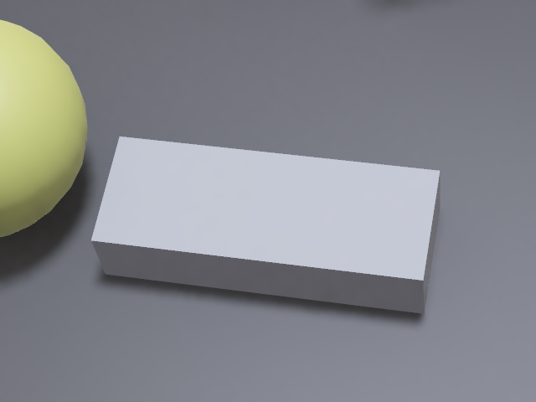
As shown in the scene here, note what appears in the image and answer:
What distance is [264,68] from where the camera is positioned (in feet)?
1.801

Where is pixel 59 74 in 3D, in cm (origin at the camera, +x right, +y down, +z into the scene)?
(-6.8, -4.1, 49.3)

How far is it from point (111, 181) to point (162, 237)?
28mm

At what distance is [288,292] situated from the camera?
499mm

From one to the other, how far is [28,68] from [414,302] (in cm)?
14.4

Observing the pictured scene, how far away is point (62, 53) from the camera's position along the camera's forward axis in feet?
1.843

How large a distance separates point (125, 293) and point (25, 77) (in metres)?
0.081

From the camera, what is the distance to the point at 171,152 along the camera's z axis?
50.6 centimetres

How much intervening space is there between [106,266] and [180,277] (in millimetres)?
25

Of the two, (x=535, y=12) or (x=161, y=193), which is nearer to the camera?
(x=161, y=193)

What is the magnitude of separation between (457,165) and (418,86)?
3.5 centimetres

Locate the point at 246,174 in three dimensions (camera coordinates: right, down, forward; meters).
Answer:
(-0.007, -0.009, 0.499)

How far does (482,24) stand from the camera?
1.800 ft

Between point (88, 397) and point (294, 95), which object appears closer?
point (88, 397)

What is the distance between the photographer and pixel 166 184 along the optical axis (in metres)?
0.500

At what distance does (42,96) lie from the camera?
0.482 meters

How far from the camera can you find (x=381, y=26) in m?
0.553

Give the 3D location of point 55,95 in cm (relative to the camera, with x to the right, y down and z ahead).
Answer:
(-6.8, -3.4, 48.7)

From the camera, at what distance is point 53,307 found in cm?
50.9

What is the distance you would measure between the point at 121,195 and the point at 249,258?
0.164ft
